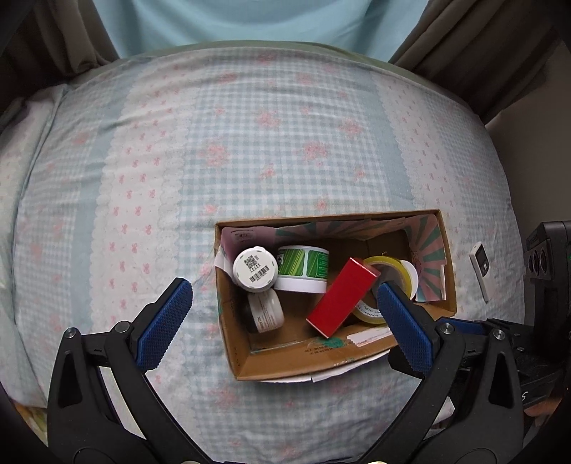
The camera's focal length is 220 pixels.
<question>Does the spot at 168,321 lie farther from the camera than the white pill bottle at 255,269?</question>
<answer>No.</answer>
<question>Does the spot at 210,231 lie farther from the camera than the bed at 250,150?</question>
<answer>No.</answer>
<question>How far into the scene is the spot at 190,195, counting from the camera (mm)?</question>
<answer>About 320 mm.</answer>
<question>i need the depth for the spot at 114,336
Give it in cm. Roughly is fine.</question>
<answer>About 6 cm.</answer>
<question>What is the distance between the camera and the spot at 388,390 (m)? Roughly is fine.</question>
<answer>About 0.27 m.</answer>
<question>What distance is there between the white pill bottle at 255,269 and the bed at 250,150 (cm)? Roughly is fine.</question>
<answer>About 23 cm.</answer>
